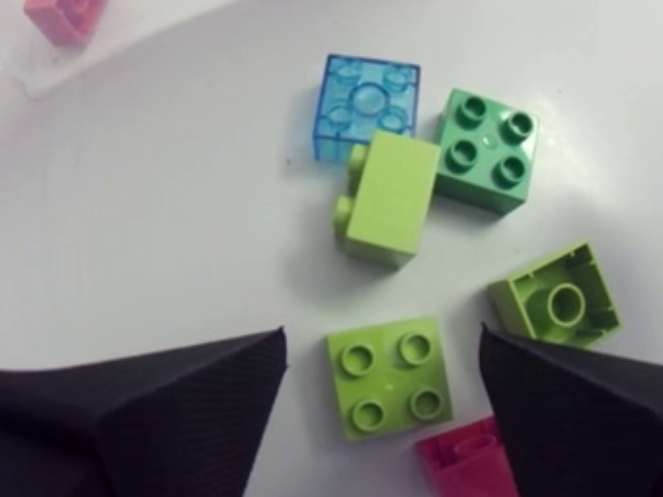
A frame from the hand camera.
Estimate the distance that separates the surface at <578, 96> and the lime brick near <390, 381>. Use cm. approx 13.4 centimetres
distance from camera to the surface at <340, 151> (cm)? It's 13.9 centimetres away.
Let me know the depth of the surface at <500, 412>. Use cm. 8.9 centimetres or so.
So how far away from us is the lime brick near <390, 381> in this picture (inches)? The camera is 4.7 inches from the lime brick near <390, 381>.
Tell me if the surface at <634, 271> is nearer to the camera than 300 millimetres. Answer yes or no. Yes.
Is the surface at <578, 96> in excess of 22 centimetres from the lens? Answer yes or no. No.
